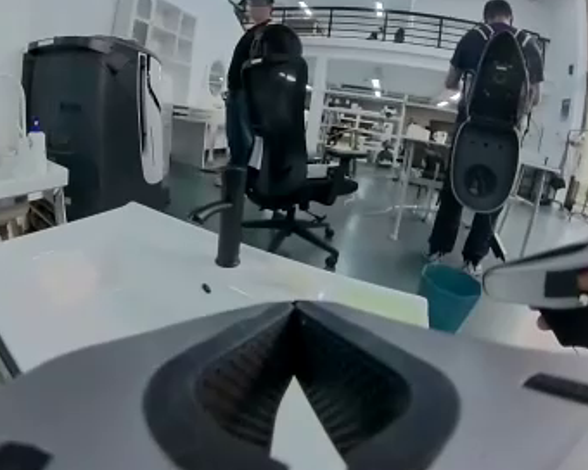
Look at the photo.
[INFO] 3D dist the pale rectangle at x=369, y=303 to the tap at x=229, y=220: 256 mm
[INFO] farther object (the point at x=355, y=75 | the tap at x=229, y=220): the point at x=355, y=75
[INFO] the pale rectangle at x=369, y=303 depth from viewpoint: 399 mm
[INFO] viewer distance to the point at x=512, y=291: 142 mm
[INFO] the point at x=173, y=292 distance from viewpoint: 386 mm
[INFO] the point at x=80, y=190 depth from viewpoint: 1016 mm
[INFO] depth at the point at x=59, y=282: 330 mm
